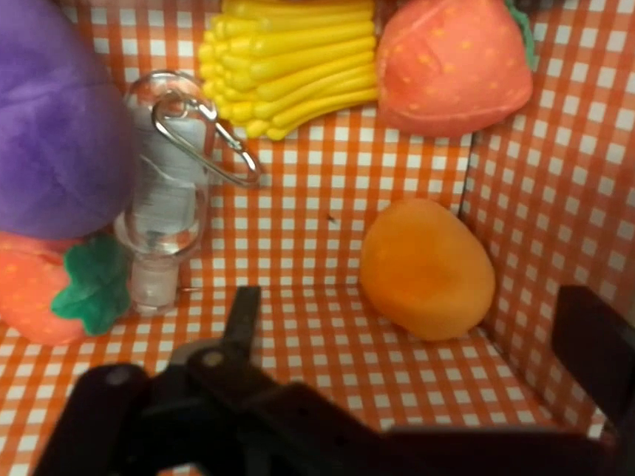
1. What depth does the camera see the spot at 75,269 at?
194 millimetres
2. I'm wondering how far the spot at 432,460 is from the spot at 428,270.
136 millimetres
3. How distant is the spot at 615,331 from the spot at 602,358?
9 millimetres
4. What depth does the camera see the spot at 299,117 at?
208 millimetres
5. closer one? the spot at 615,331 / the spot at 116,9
the spot at 615,331
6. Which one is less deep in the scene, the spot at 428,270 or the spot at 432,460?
the spot at 432,460
